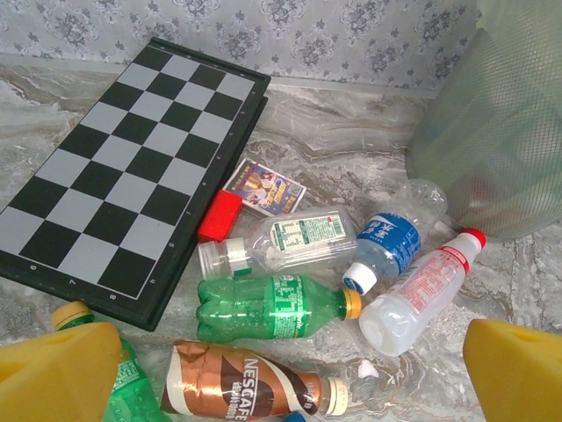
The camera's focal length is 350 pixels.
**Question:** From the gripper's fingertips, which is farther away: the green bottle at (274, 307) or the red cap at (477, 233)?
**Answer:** the red cap

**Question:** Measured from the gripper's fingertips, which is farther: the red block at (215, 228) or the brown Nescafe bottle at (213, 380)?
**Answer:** the red block

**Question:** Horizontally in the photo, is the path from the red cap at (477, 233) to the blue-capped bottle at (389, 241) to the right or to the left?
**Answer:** left

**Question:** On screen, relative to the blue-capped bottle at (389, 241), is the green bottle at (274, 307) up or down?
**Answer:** down

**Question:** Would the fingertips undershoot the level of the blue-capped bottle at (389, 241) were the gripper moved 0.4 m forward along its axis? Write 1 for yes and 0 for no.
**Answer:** 0

